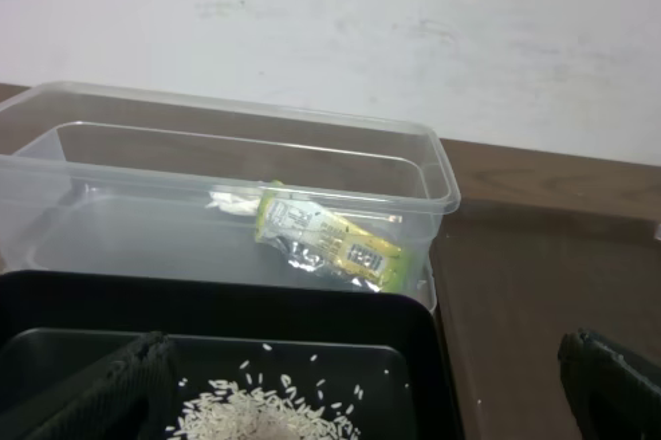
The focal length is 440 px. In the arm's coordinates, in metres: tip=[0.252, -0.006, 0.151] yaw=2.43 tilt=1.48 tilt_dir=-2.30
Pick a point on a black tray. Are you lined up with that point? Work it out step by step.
Black tray: pixel (36, 321)
Going straight down, the gripper lands: below the picture
Offset right in the picture: about -0.183 m
Offset up in the picture: about 0.127 m
Picture right, in the arm's axes = (cos(yaw), sin(yaw)) = (cos(2.43), sin(2.43)) = (-0.757, 0.653)
Picture up, in the arm's axes = (-sin(yaw), cos(yaw)) = (-0.653, -0.757)
Move = offset right * picture right + offset up * picture up = -0.183 * (-0.757, 0.653) + 0.127 * (-0.653, -0.757) = (0.056, -0.216) m
Target = tip + move = (0.252, -0.006) + (0.056, -0.216) = (0.308, -0.222) m
Distance to move = sqrt(0.056^2 + (-0.216)^2) = 0.223 m
Lined up (within 0.02 m)? 0.223 >= 0.02, so no
